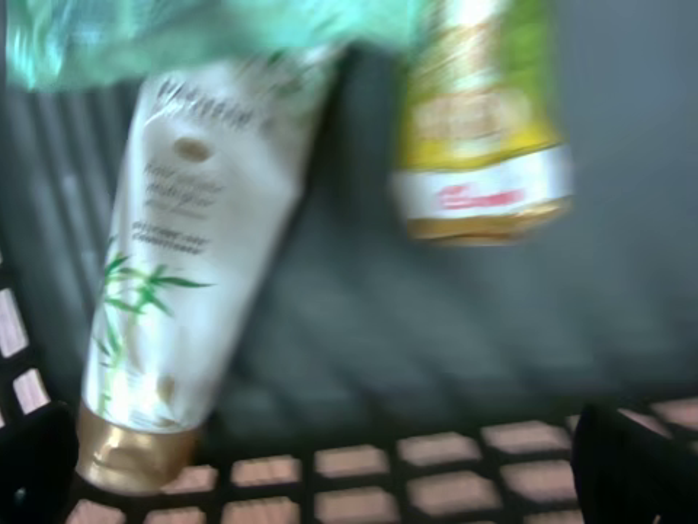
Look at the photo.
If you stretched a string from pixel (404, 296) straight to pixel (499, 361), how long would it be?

53 mm

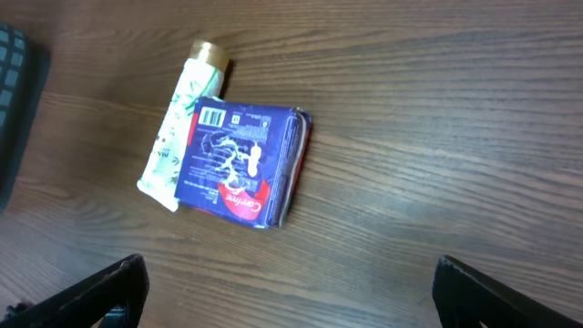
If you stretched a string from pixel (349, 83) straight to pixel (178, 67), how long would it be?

255 mm

